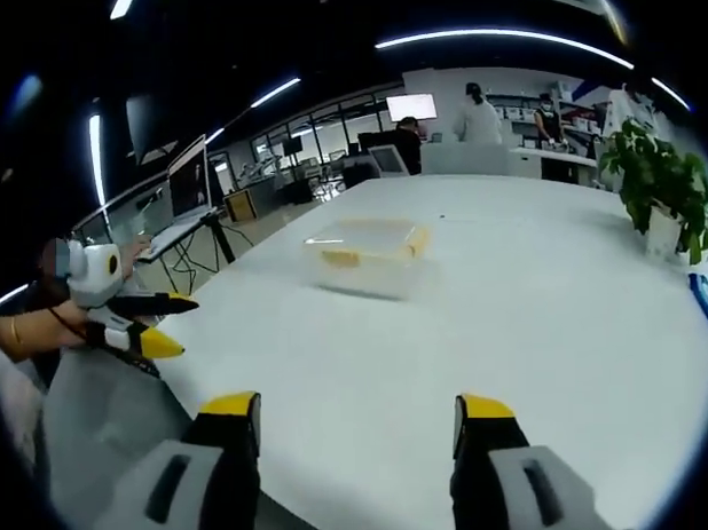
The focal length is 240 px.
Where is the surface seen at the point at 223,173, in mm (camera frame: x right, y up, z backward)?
(-3206, 2327, -5057)

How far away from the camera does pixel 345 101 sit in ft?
14.918

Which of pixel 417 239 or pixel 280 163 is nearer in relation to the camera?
pixel 417 239

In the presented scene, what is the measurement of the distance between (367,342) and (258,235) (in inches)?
135.85

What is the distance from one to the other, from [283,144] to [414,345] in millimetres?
4762

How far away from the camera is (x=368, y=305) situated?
32.0 centimetres

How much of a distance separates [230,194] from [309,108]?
269.8cm

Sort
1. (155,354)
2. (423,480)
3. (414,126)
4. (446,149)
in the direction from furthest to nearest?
(414,126) → (446,149) → (155,354) → (423,480)

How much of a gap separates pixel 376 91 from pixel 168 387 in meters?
5.703

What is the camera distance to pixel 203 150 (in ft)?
1.821

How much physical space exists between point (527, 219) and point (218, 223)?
0.973 m

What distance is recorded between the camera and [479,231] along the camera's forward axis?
0.437m

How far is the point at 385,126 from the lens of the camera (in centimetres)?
467.7

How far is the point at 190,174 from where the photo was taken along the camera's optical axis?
0.615 meters

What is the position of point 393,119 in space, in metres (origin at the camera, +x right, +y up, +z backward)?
(0.469, 1.763, -2.498)

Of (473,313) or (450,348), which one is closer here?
(450,348)

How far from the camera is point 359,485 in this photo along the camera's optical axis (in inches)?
4.89

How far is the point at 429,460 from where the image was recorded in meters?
0.132

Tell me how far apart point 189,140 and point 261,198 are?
250.8cm

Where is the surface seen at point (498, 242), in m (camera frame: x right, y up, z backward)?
(0.266, 0.046, -0.386)

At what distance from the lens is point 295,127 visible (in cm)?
504.7

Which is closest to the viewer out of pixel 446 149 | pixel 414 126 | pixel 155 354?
pixel 155 354

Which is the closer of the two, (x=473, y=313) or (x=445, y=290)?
(x=473, y=313)
